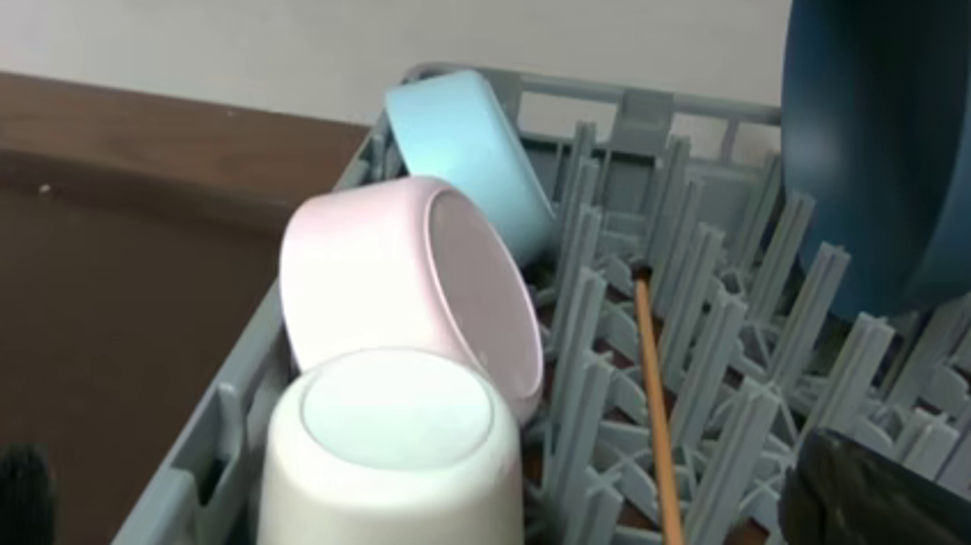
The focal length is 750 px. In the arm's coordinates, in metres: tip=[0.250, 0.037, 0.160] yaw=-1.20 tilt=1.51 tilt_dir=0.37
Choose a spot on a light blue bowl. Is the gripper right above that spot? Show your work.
Light blue bowl: at (456, 138)
Where the gripper would land: below the image
Error right in the image ≈ 0.021 m
Error up in the image ≈ 0.250 m
Image right, in the arm's axes = (cos(yaw), sin(yaw)) = (cos(-1.20), sin(-1.20)) = (0.362, -0.932)
Image up, in the arm's axes = (-sin(yaw), cos(yaw)) = (0.932, 0.362)
Move = error right × image right + error up × image up = 0.021 × (0.362, -0.932) + 0.250 × (0.932, 0.362) = (0.241, 0.071) m
Target = tip + move = (0.250, 0.037) + (0.241, 0.071) = (0.491, 0.108) m
Distance to move = √(0.241² + 0.071²) = 0.251 m
Lined up (within 0.02 m)? 0.251 ≥ 0.02, so no
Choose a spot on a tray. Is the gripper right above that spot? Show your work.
Tray: at (5, 301)
Where the gripper would land: below the image
Error right in the image ≈ -0.207 m
Error up in the image ≈ 0.256 m
Image right, in the arm's axes = (cos(yaw), sin(yaw)) = (cos(-1.20), sin(-1.20)) = (0.362, -0.932)
Image up, in the arm's axes = (-sin(yaw), cos(yaw)) = (0.932, 0.362)
Move = error right × image right + error up × image up = -0.207 × (0.362, -0.932) + 0.256 × (0.932, 0.362) = (0.164, 0.286) m
Target = tip + move = (0.250, 0.037) + (0.164, 0.286) = (0.414, 0.323) m
Distance to move = √(0.164² + 0.286²) = 0.330 m
Lined up (within 0.02 m)? 0.330 ≥ 0.02, so no
